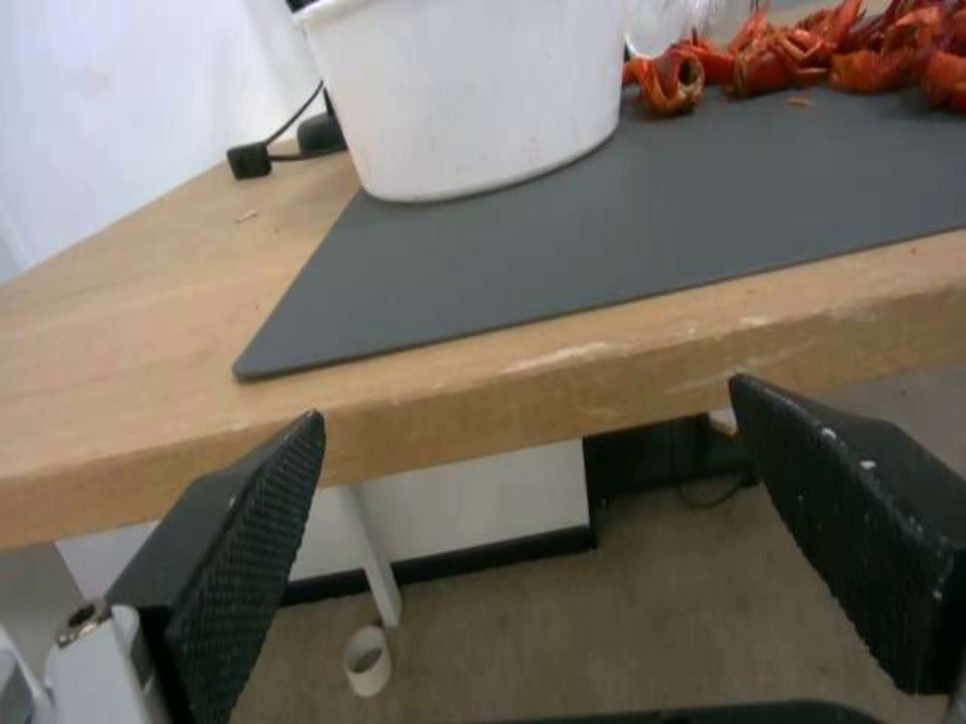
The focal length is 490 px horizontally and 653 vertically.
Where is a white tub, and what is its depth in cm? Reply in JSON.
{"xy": [464, 97], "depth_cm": 25.4}
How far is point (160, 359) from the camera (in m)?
0.19
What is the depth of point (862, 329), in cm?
12.8
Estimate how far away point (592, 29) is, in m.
0.26
